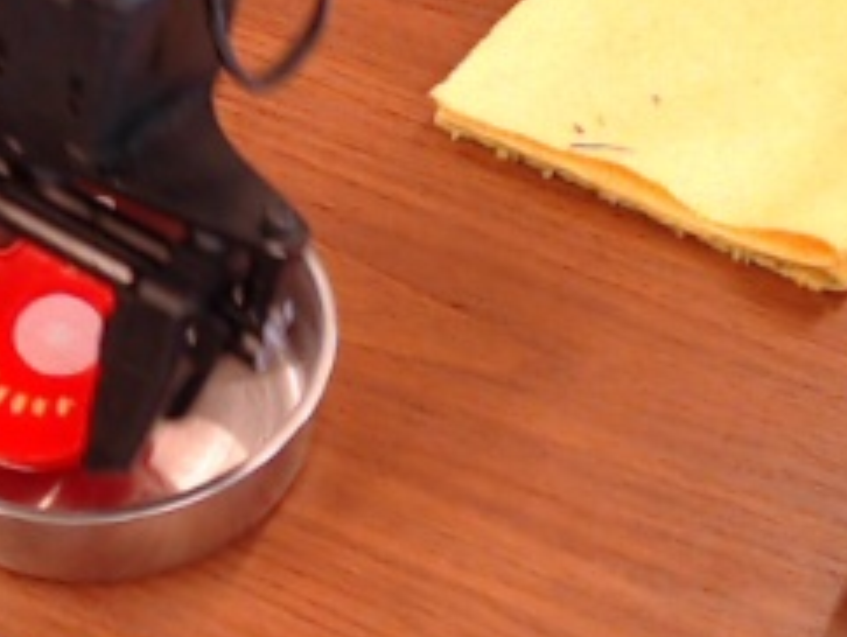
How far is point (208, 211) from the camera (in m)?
0.371
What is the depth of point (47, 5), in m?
0.364
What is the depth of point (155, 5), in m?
0.368
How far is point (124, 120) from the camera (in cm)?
37.9
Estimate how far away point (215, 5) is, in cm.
38.9
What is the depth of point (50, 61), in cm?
36.9
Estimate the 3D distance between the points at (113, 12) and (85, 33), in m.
0.007
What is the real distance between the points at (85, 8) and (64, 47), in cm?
1.0
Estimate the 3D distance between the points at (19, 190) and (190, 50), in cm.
4.2
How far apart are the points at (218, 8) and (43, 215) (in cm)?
5.0
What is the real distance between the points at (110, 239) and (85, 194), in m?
0.010
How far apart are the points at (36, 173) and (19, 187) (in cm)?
0.4
